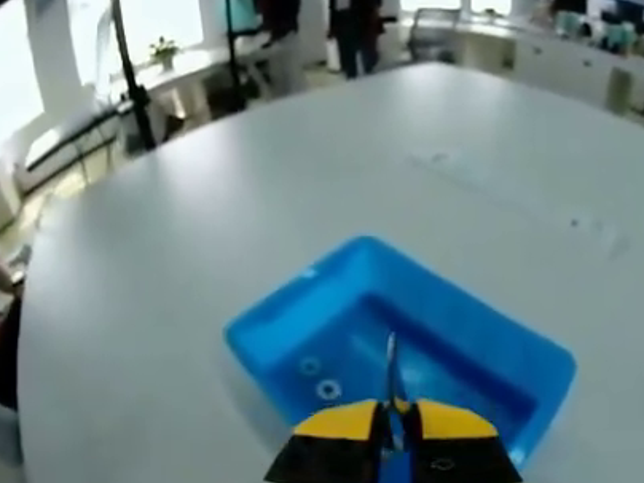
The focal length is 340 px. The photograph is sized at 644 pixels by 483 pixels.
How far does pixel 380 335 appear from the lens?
23.5 cm

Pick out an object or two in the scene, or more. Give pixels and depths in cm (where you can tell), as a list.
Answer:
- tweezers (392, 375)
- blue container (469, 306): 18.6 cm

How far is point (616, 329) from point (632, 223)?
0.573 ft

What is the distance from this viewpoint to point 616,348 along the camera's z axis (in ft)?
0.582

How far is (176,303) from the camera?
0.294 metres

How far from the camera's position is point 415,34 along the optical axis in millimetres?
2075

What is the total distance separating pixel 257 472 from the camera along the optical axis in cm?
17.3

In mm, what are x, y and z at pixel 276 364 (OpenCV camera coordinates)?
(-35, 86, 229)

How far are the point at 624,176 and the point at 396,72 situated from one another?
665mm

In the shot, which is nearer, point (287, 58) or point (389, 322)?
point (389, 322)

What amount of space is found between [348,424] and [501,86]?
851 millimetres

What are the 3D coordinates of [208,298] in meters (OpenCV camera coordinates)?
(-0.105, 0.051, 0.294)

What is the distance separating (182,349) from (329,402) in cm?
13.1

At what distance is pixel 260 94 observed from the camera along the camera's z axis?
213.8cm

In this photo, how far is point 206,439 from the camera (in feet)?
0.637

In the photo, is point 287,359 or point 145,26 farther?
point 145,26

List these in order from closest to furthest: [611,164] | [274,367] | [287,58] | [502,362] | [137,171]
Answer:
[502,362] → [274,367] → [611,164] → [137,171] → [287,58]

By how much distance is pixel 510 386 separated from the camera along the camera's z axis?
178 millimetres
